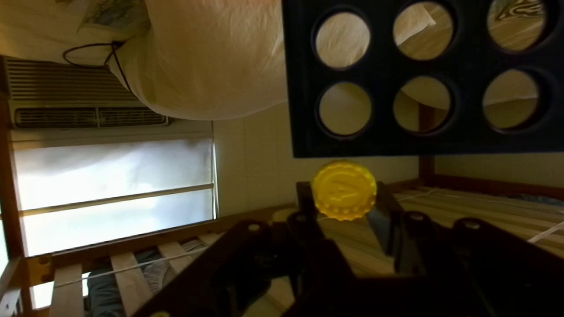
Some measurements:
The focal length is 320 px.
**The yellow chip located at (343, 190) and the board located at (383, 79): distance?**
about 5.4 centimeters

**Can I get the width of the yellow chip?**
about 3.1 centimeters

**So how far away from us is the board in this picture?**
about 14.0 centimeters

